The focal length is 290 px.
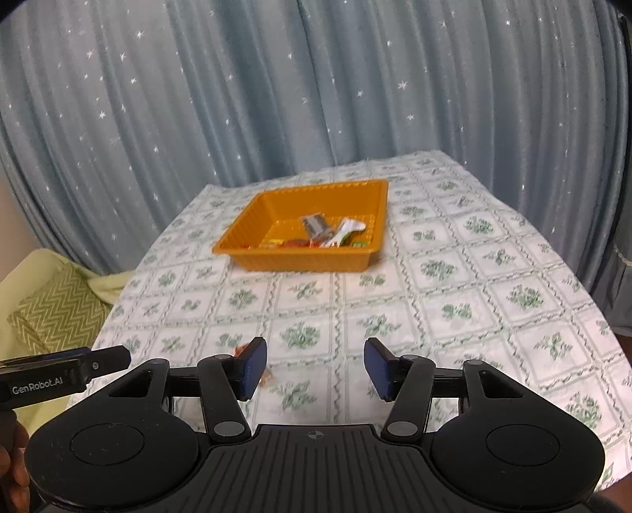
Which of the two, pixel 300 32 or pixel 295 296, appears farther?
pixel 300 32

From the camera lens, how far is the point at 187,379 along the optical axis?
0.267ft

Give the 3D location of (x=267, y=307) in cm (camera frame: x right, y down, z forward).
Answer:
(-7.0, 5.1, 43.1)

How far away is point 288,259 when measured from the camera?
45.0 centimetres

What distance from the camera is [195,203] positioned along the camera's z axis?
2.780ft

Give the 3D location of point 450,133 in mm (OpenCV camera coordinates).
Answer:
(446, -458, 820)

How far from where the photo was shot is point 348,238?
0.493 m

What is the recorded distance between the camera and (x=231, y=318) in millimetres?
429

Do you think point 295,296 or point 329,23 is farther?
point 329,23

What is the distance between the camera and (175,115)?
781mm

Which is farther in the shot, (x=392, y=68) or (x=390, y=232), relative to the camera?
(x=392, y=68)

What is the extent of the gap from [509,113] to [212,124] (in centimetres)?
96.6

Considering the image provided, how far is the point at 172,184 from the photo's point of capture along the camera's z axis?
0.944 metres

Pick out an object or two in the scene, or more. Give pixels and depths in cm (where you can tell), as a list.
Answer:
- red packet (239, 349)
- orange tray (300, 264): 45.6 cm

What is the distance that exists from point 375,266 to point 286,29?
0.685 meters

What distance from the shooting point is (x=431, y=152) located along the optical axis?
78.3 centimetres

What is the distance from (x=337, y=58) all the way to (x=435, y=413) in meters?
0.867

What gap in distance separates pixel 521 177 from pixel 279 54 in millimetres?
863
